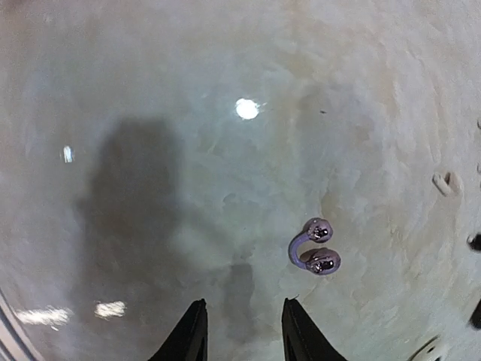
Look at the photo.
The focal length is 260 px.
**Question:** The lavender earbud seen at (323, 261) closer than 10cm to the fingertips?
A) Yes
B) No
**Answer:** A

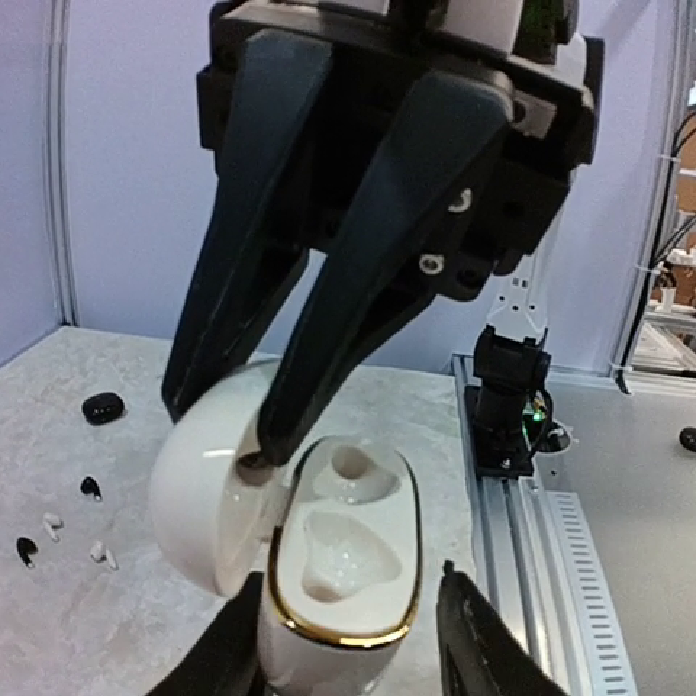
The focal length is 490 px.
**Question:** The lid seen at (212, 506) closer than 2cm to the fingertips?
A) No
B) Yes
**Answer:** A

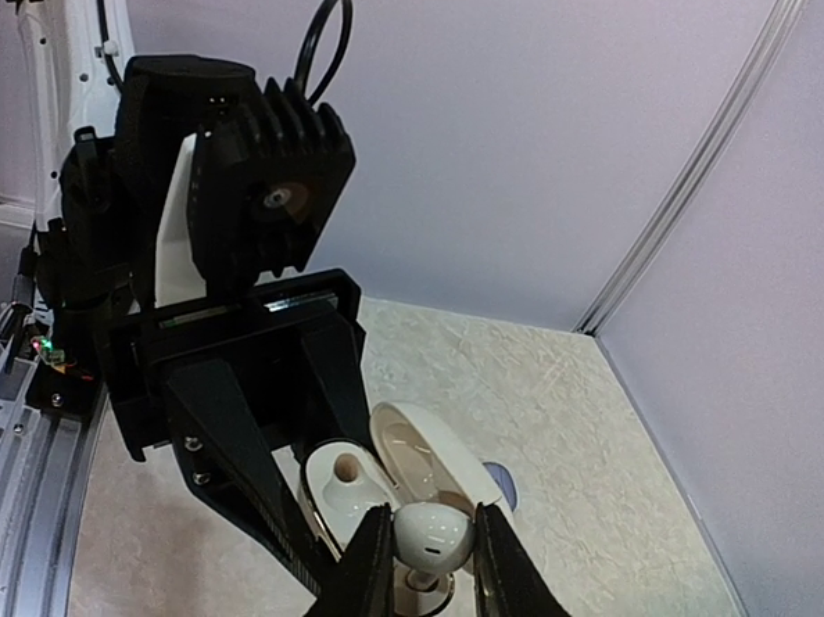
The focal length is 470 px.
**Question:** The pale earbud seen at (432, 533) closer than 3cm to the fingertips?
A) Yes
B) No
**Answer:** A

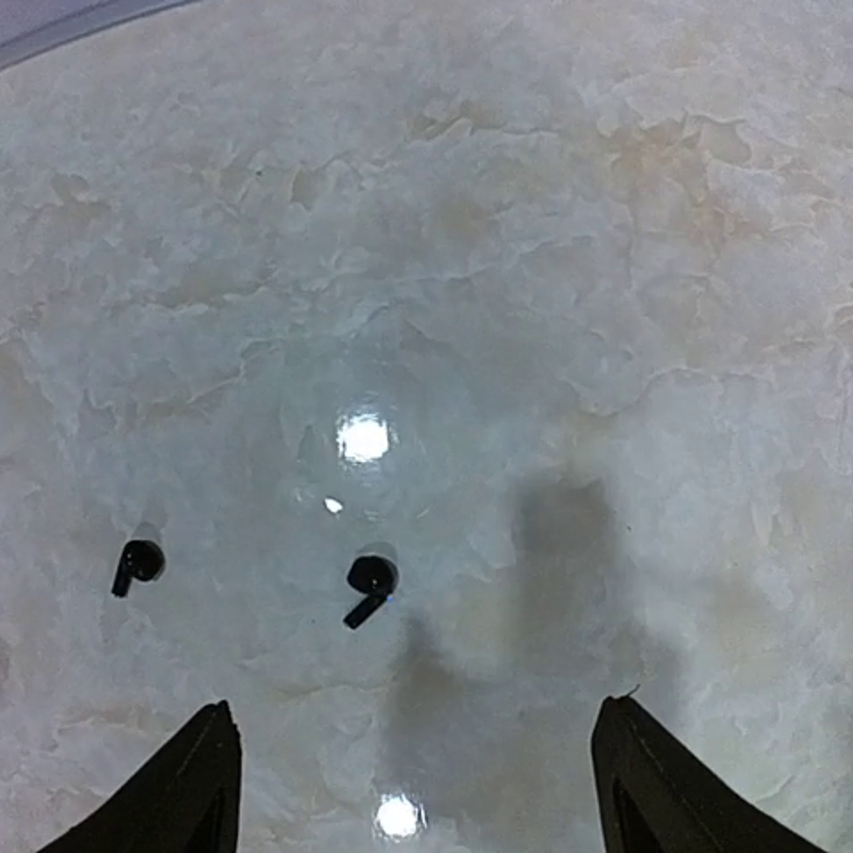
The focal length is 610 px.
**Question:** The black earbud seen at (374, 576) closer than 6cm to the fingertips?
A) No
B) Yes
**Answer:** A

